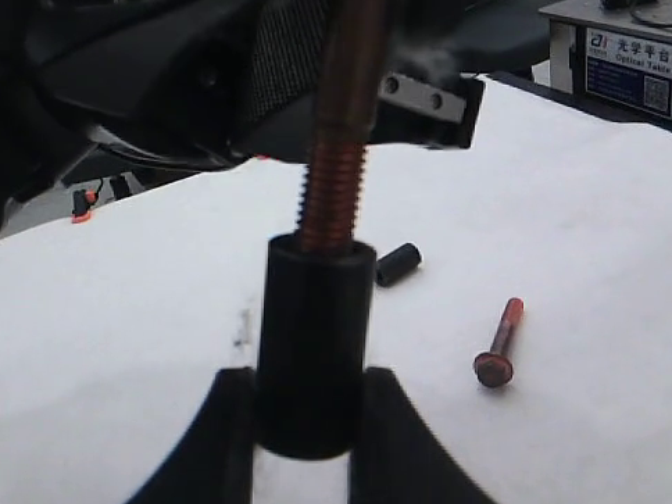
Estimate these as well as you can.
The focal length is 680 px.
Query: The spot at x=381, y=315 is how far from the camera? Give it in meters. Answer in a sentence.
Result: In this image, the depth of the spot at x=381, y=315 is roughly 0.436 meters.
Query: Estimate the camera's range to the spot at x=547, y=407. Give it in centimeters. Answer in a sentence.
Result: The z-distance from the camera to the spot at x=547, y=407 is 34.8 centimeters.
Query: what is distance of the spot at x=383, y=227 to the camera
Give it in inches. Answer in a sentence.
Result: The spot at x=383, y=227 has a depth from the camera of 20.9 inches.
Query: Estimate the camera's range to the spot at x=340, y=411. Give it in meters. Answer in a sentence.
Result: The spot at x=340, y=411 is at a depth of 0.107 meters.
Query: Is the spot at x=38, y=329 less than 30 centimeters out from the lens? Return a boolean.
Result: False
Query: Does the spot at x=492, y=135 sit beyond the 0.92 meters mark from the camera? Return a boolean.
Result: False
